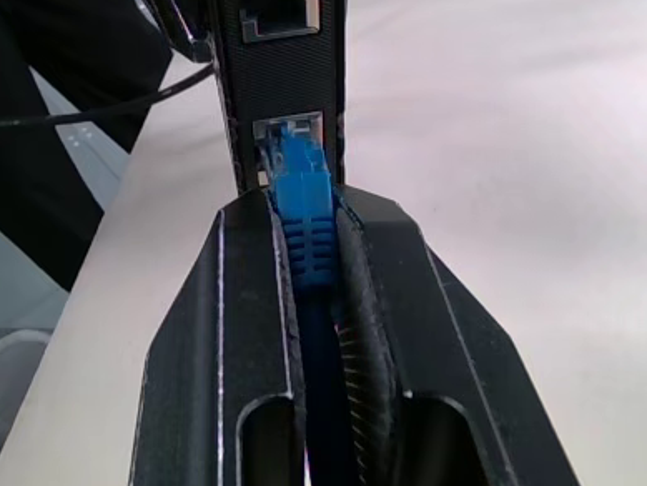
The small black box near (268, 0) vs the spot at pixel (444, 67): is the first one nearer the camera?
Yes
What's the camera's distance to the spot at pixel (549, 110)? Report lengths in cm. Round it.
26 centimetres
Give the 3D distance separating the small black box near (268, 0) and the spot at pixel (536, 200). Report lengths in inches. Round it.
6 inches
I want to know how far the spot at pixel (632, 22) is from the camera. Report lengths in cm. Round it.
28 centimetres
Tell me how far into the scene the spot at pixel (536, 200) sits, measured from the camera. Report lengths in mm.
231 millimetres
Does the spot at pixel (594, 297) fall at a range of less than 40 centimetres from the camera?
Yes
